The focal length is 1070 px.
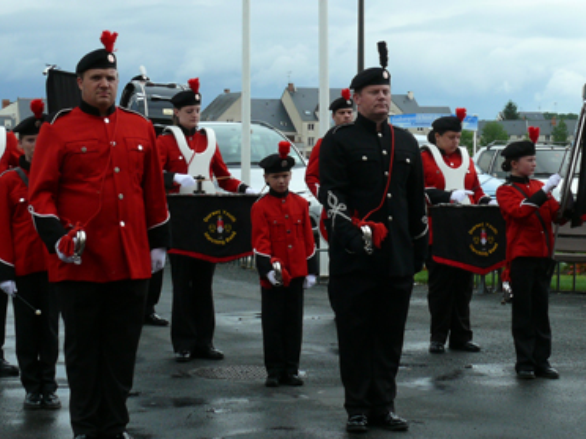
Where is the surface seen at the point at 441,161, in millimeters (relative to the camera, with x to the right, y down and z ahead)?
(1386, -543, 9926)

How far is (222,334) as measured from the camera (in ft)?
34.7

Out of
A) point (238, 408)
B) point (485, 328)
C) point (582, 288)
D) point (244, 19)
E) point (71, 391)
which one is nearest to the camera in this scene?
point (71, 391)

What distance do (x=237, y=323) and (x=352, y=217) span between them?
5.16m

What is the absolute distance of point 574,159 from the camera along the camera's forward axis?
513 cm

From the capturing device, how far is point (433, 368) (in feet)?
28.1

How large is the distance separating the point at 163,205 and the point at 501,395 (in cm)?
289

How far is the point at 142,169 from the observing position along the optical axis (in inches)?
235

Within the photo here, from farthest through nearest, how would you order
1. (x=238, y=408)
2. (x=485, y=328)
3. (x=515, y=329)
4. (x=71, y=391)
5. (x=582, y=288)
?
(x=582, y=288) → (x=485, y=328) → (x=515, y=329) → (x=238, y=408) → (x=71, y=391)

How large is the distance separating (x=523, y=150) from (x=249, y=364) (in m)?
2.82

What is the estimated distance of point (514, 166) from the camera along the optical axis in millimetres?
8431

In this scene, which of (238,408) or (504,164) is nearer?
(238,408)

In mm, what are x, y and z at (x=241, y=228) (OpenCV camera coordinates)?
(-439, 81, 9271)

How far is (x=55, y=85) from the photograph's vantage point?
1185 centimetres

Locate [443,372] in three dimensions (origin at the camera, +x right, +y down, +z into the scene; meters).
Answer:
(1.19, 1.21, 8.42)

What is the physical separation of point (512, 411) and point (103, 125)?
3184 mm

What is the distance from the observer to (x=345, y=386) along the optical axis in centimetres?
649

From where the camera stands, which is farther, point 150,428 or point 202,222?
point 202,222

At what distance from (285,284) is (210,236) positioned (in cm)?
137

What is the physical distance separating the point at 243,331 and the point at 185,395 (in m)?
3.37

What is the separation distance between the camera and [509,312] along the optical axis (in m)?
12.1

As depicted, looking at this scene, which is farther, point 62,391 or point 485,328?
point 485,328

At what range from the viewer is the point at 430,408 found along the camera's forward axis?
7.00 meters
